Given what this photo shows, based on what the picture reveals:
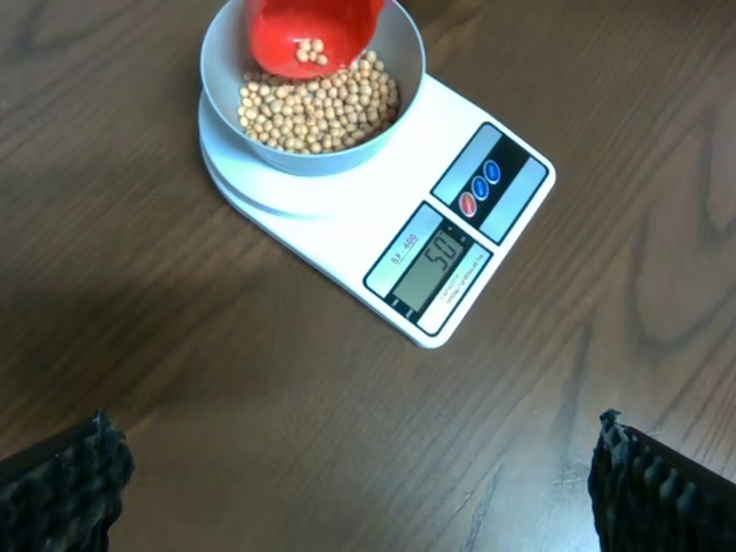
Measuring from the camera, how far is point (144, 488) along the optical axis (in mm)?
278

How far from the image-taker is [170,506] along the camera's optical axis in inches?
10.85

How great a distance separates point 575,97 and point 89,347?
37.5 cm

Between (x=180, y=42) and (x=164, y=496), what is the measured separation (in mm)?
310

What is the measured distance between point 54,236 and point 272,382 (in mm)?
171

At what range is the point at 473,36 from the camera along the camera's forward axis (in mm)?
382

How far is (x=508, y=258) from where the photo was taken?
33.0 centimetres

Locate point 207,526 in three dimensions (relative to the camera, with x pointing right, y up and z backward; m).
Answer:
(-0.089, -0.139, -0.274)

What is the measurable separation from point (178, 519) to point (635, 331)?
11.76 inches

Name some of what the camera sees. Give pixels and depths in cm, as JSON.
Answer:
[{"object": "beans", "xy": [315, 112], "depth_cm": 29.5}, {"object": "scale", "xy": [328, 230], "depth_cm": 30.4}]

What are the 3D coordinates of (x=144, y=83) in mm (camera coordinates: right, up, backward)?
(-160, 138, -353)

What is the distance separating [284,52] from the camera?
0.840 ft

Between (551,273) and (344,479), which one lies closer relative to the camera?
(344,479)

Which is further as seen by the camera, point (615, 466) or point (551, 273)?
point (551, 273)

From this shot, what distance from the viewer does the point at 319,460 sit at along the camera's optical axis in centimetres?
28.7

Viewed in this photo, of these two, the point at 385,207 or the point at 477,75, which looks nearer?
the point at 385,207

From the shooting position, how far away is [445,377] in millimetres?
305

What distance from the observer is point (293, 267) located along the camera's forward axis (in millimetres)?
320
